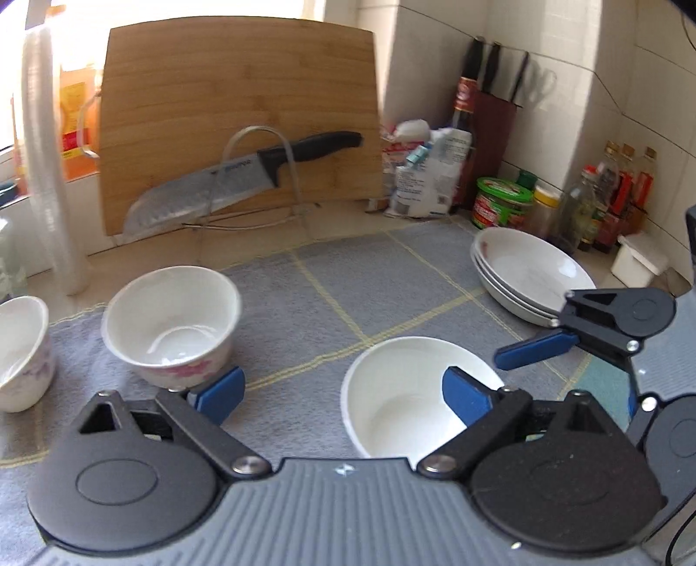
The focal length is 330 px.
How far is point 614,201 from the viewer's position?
496 mm

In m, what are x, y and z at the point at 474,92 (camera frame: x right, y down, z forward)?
(0.211, -0.326, 0.426)

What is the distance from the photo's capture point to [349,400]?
182mm

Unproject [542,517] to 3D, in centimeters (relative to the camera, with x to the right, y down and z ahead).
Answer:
(3.2, 3.6, 3.5)

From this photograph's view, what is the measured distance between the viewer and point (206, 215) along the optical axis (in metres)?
0.32

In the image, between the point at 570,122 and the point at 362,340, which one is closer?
the point at 362,340

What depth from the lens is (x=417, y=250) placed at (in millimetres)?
424

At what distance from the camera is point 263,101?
316 millimetres

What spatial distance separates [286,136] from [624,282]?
2.115 feet

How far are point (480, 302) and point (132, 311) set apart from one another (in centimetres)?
35.1

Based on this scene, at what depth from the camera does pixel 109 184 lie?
26.0 centimetres

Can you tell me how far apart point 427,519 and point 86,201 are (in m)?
0.45

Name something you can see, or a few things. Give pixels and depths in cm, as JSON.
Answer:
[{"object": "bamboo cutting board", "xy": [239, 117], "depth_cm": 30.9}, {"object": "grey mat", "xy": [304, 314], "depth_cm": 30.2}, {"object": "knife", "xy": [244, 183], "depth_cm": 32.8}, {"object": "plain white bowl", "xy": [391, 400], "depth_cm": 20.9}]

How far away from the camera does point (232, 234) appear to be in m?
0.40

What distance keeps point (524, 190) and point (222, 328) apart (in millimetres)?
529

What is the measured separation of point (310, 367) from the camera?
0.25m

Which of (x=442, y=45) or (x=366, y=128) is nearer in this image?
(x=366, y=128)
